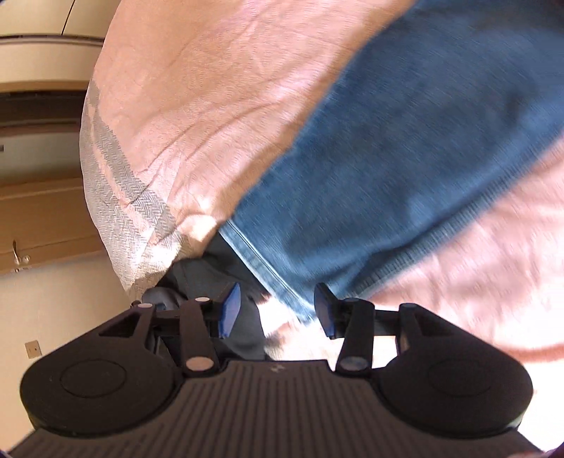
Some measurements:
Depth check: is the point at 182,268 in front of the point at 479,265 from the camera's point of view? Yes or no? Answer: no
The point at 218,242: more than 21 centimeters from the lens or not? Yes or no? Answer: yes
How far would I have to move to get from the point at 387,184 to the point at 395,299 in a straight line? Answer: ~12.5 centimeters
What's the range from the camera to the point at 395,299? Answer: ~26.5 centimeters
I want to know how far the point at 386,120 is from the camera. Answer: ~24.8 centimeters
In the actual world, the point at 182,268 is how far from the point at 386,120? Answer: ~40.4 centimeters
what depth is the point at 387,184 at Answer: ~25.8 centimeters
